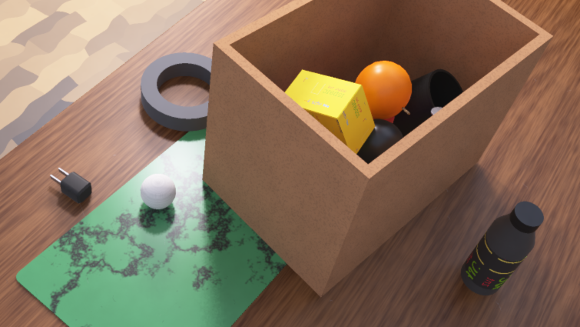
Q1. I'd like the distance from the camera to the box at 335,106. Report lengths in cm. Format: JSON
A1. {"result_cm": 64.9}

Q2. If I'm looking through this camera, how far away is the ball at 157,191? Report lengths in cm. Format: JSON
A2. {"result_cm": 75.3}

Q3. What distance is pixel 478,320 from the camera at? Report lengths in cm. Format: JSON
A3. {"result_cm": 76.0}

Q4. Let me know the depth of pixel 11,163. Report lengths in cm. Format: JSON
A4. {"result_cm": 79.2}

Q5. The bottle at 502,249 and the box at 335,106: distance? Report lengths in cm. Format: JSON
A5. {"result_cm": 23.4}

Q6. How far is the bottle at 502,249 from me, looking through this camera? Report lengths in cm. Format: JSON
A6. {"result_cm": 71.0}

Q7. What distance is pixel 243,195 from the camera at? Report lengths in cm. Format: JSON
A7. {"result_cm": 75.8}

